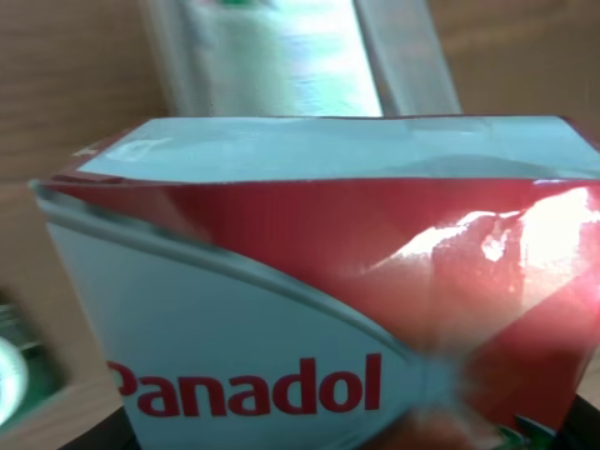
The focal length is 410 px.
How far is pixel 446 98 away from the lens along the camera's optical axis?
30.3 centimetres

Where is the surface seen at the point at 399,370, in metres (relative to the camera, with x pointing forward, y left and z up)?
(0.060, -0.015, -0.022)

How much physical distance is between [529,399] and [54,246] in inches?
11.01

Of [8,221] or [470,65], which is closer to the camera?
[8,221]

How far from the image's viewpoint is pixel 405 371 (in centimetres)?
6.0

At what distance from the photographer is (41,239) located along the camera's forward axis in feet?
0.876

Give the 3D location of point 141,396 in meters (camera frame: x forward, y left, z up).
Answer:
(0.063, 0.024, -0.026)

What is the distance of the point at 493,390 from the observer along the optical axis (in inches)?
2.38

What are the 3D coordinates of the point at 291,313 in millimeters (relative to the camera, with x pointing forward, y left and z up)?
(58, 1, -12)

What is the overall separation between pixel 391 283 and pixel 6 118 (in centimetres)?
30.1

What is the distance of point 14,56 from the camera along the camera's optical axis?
276 mm

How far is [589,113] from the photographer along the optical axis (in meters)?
0.315

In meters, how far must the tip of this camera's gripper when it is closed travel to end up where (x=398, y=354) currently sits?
0.039

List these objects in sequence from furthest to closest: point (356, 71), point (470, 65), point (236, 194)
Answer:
point (470, 65) → point (356, 71) → point (236, 194)

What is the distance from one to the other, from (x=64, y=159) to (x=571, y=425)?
29.6cm

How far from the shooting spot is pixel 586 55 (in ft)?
1.052

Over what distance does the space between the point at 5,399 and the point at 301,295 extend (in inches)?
9.86

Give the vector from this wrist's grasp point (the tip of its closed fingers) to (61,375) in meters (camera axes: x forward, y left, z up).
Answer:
(0.165, 0.152, -0.058)

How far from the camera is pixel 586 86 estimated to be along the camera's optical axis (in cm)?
31.7

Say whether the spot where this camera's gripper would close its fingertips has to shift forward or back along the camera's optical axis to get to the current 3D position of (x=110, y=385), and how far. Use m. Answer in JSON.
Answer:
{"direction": "forward", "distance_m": 0.167}

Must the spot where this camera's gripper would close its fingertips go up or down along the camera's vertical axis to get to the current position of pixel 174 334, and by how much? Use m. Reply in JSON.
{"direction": "up", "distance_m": 0.018}

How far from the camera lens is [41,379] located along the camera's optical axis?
0.817ft

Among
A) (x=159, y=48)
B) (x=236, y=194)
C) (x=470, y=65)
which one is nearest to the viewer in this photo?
(x=236, y=194)

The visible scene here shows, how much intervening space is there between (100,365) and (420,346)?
0.257m

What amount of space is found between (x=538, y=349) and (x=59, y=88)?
12.18 inches

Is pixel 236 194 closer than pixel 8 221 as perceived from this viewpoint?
Yes

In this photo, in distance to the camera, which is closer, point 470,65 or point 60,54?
point 60,54
